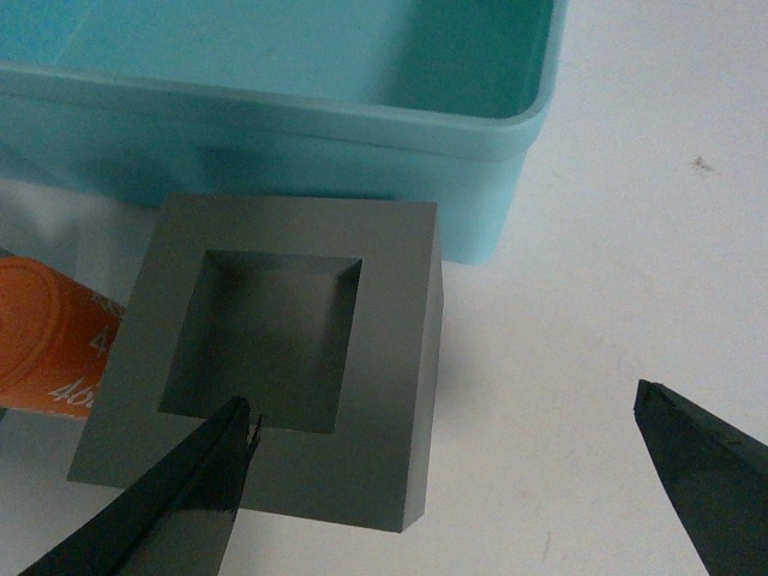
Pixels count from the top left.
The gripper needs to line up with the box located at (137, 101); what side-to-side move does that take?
It's 0.087 metres to the left.
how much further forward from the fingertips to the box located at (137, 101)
0.086 metres ahead.
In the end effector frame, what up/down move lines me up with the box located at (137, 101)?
The box located at (137, 101) is 0.047 metres up.
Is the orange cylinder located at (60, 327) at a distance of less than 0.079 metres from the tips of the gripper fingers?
no
